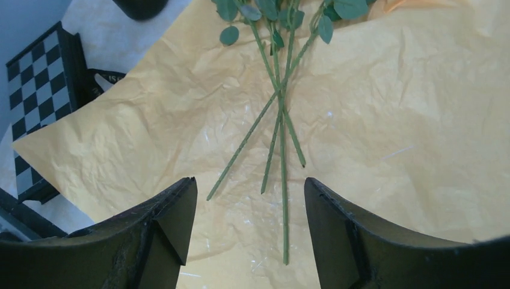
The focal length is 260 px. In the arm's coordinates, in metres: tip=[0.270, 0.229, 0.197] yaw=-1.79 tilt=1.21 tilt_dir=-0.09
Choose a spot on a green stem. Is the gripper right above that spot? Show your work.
Green stem: at (314, 32)
Spot straight below the gripper: (300, 208)
Gap right in the picture ≈ 0.036 m
Gap up in the picture ≈ 0.217 m
Picture right, in the arm's axes = (cos(yaw), sin(yaw)) = (cos(-1.79), sin(-1.79)) = (-0.217, -0.976)
Picture up, in the arm's axes = (-sin(yaw), cos(yaw)) = (0.976, -0.217)
Move = gap right · picture right + gap up · picture up = 0.036 · (-0.217, -0.976) + 0.217 · (0.976, -0.217) = (0.204, -0.082) m
New position = tip + move = (0.270, 0.229) + (0.204, -0.082) = (0.474, 0.147) m
Length of the move = √(0.204² + (-0.082)²) = 0.220 m
Lined up (within 0.02 m)? 0.220 ≥ 0.02, so no
